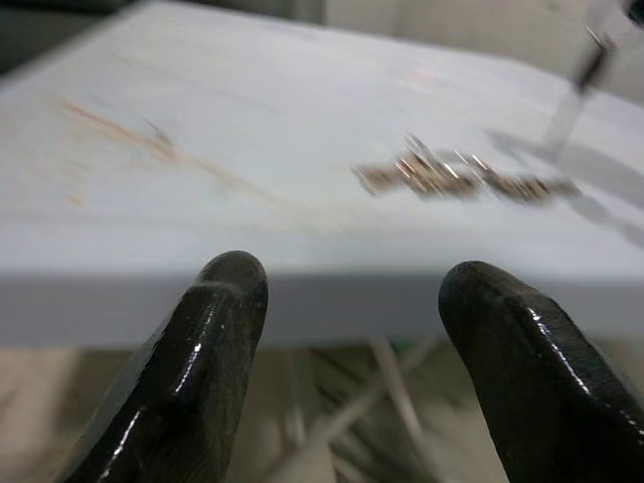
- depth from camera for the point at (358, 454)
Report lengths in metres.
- I'd estimate 0.847 metres.
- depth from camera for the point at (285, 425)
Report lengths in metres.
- I'd estimate 0.869 metres.
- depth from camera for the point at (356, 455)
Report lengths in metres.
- I'd estimate 0.845 metres.
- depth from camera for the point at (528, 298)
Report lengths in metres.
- I'd estimate 0.074 metres.
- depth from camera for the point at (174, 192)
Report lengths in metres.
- I'd estimate 0.194 metres.
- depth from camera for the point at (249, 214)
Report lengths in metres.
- I'd estimate 0.188 metres.
